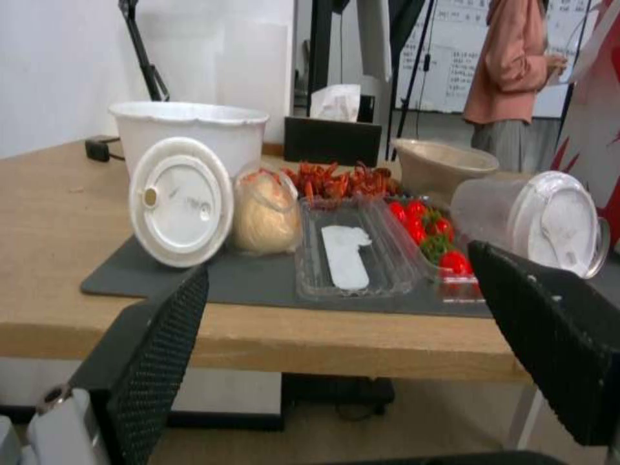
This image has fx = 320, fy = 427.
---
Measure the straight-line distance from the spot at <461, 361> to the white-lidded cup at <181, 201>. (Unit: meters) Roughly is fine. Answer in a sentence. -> The direct distance between the spot at <461, 361> and the white-lidded cup at <181, 201> works out to 0.25 metres.
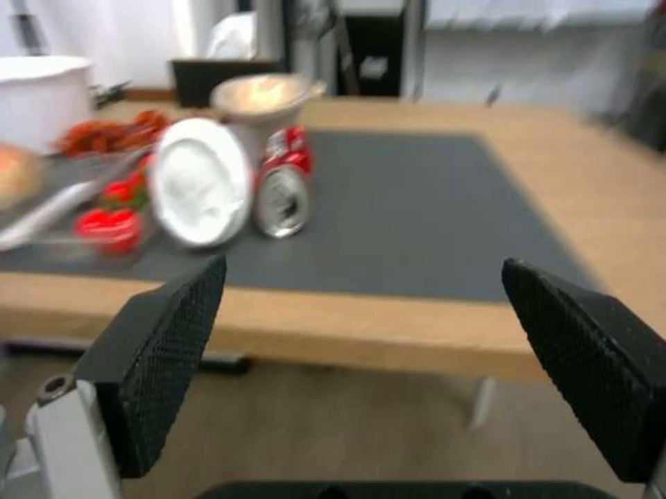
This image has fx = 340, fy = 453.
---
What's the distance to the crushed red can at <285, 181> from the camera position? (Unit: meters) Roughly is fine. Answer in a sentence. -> The camera sees the crushed red can at <285, 181> at a depth of 0.32 metres.
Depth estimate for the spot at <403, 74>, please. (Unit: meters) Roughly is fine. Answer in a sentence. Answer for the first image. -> The spot at <403, 74> is at a depth of 2.49 metres.
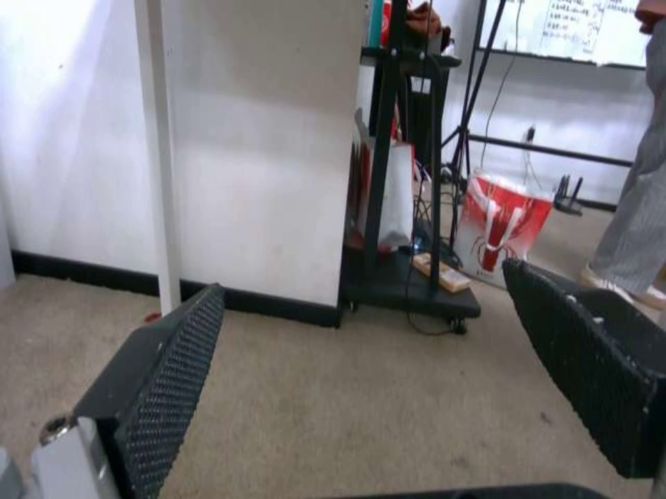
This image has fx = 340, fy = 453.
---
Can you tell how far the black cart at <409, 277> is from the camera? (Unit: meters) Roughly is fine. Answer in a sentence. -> The black cart at <409, 277> appears at a camera distance of 1.08 metres.
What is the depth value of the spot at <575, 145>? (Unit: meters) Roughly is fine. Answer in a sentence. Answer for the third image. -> The distance from the camera to the spot at <575, 145> is 2.75 metres.
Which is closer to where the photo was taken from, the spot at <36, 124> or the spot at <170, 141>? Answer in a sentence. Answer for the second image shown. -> In the depth comparison of the spot at <36, 124> and the spot at <170, 141>, the closer one is the spot at <170, 141>.
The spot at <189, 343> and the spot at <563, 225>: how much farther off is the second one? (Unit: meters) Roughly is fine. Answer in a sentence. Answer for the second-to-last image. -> The range offset of the spot at <563, 225> beyond the spot at <189, 343> is 0.26 metres.
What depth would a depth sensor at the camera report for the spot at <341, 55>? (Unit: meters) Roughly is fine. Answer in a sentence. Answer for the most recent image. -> The camera is separated from the spot at <341, 55> by 0.76 metres.
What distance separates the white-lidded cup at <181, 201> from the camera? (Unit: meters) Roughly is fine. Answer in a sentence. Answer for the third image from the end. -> As far as I can tell, the white-lidded cup at <181, 201> is 0.27 metres from the camera.
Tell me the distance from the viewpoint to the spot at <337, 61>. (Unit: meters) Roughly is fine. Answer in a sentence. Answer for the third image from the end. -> The depth of the spot at <337, 61> is 2.45 metres.
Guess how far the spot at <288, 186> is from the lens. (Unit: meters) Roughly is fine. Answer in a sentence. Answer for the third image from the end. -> The distance from the camera to the spot at <288, 186> is 0.35 metres.
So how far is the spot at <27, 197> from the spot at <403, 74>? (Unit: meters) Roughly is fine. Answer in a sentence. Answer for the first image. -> The distance from the spot at <27, 197> to the spot at <403, 74> is 2.53 metres.
